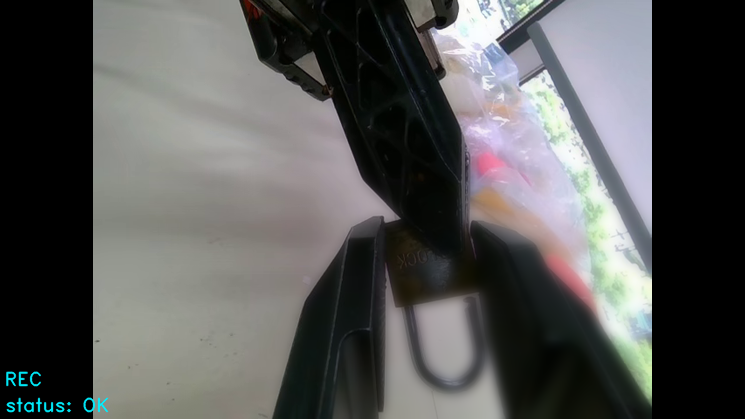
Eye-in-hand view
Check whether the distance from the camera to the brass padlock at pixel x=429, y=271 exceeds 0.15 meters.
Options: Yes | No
No

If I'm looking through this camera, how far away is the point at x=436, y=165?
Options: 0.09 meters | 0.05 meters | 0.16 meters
0.09 meters

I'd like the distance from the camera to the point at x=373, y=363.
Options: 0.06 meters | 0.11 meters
0.06 meters

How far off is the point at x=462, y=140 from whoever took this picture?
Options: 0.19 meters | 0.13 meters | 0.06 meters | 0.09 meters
0.09 meters

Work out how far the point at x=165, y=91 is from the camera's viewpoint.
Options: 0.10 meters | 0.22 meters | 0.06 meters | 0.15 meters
0.22 meters

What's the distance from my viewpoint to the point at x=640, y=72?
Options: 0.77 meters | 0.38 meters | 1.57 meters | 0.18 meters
0.77 meters

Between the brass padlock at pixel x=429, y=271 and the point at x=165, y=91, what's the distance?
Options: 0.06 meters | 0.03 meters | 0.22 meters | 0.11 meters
0.22 meters

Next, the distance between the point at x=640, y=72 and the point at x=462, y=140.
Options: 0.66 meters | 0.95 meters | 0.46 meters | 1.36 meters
0.95 meters

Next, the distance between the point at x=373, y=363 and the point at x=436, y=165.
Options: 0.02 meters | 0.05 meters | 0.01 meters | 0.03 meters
0.05 meters

